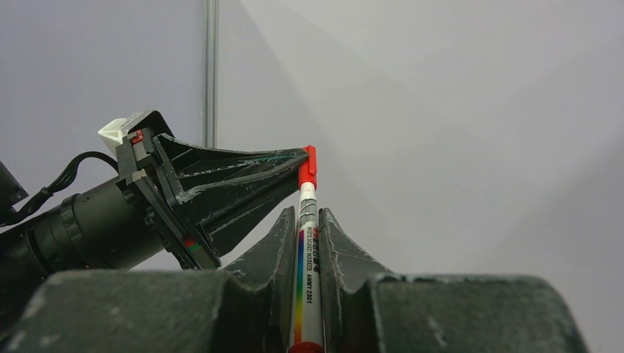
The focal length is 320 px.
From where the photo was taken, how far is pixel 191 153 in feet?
0.73

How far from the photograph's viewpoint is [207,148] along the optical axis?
0.23m

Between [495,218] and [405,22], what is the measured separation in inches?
18.69

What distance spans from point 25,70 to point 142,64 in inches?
8.91

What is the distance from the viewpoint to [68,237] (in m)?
0.18

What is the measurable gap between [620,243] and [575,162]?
174 millimetres

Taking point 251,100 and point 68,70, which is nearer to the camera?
point 68,70

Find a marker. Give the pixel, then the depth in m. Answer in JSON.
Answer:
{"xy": [306, 257], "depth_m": 0.116}

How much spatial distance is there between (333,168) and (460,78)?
0.35 m

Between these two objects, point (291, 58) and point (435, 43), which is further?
point (291, 58)

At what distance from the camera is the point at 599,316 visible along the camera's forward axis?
64.1cm

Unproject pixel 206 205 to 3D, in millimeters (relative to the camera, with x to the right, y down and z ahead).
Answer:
(-59, 16, 179)

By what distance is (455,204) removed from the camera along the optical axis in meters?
0.71

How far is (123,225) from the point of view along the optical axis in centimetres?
18.6

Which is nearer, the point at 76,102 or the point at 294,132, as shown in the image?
the point at 76,102

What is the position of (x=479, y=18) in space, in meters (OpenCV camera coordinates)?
(0.349, -0.330, 0.652)

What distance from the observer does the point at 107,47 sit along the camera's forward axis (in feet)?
2.10

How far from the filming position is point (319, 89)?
0.80 meters
